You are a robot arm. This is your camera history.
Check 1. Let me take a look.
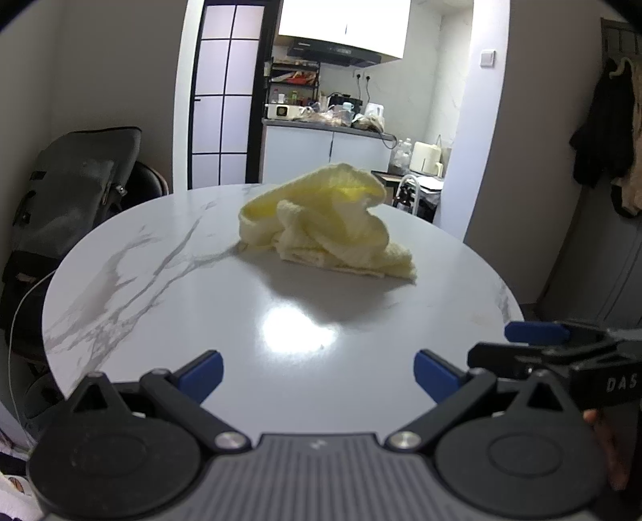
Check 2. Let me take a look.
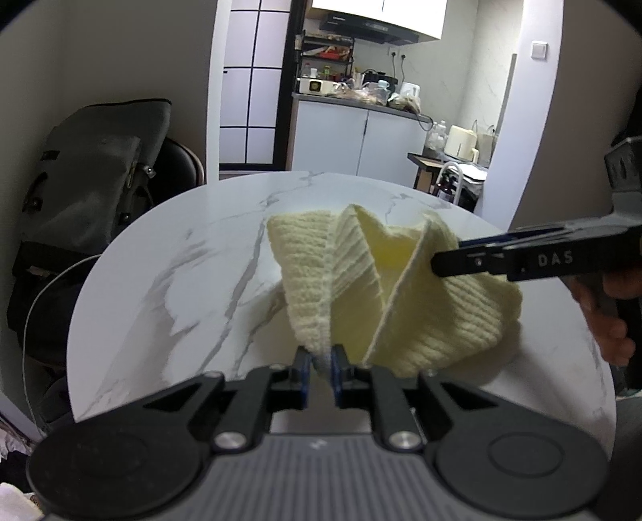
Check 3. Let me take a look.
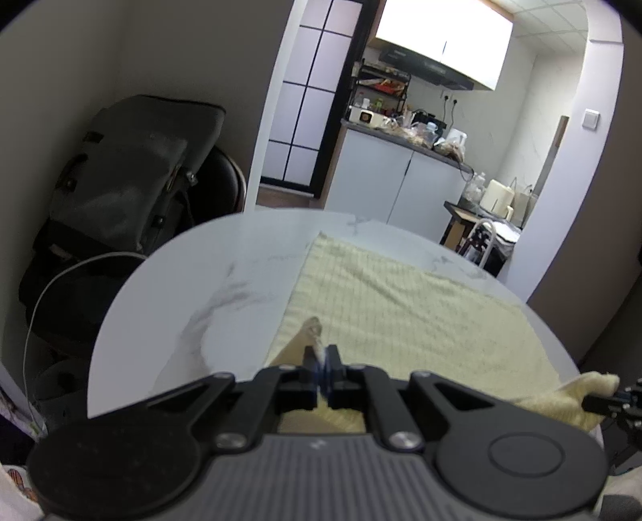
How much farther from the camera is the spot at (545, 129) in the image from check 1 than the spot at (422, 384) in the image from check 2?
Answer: 844mm.
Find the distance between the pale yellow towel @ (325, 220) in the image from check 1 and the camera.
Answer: Approximately 291mm.
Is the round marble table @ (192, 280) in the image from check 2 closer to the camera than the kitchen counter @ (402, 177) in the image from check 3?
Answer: Yes.
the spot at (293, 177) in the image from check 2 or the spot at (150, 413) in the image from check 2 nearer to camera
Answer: The spot at (150, 413) in the image from check 2.
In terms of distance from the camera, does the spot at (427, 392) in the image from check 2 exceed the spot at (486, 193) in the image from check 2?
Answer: No.
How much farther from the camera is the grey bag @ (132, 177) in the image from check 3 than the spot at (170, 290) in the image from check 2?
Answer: 283mm.
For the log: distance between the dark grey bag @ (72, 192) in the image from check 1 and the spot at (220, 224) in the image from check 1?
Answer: Approximately 509mm.
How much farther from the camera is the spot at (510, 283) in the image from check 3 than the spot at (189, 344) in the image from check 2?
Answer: 965mm.
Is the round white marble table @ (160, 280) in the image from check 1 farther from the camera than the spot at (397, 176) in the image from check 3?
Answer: No.
